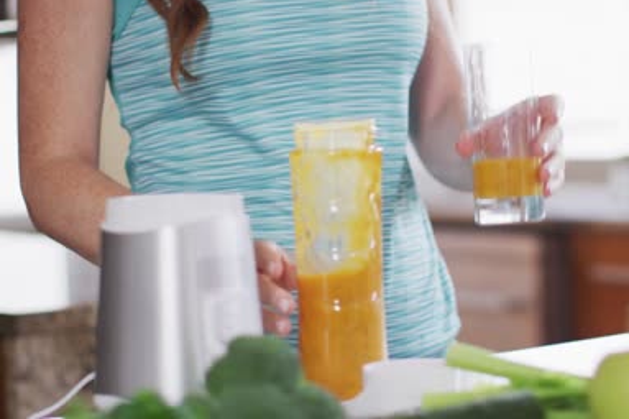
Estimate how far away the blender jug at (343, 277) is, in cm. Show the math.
Opposite edges: (333, 121), (348, 400)
Actual size ≈ 21.6 cm
Apparent size = √((348 − 333)² + (400 − 121)²) = 279 px
Focal length ≈ 1710 px
Distance = focal length × actual size ÷ apparent size = 1710 × 21.6 ÷ 279 = 132.4 cm
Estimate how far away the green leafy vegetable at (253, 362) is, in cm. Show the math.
Opposite edges: (206, 375), (300, 370)
Actual size ≈ 5.7 cm
Apparent size = √((300 − 206)² + (375 − 370)²) = 94 px
Distance = focal length × actual size ÷ apparent size = 1710 × 5.7 ÷ 94 = 103.7 cm
